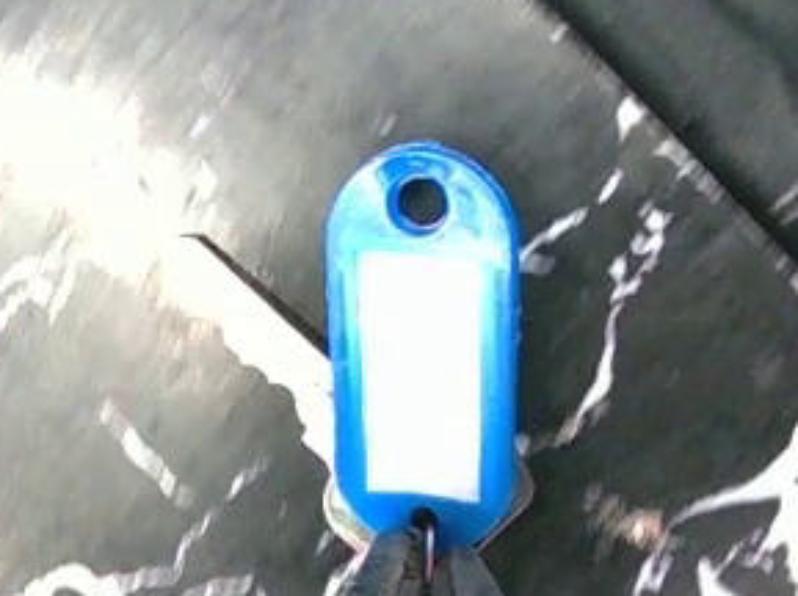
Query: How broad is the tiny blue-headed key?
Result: 21 mm.
